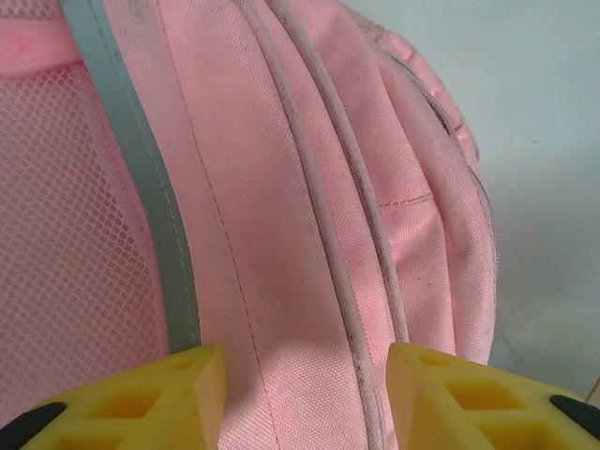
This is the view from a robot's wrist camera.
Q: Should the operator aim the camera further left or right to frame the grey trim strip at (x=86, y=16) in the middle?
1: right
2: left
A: 2
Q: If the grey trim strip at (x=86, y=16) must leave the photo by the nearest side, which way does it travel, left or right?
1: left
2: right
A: 1
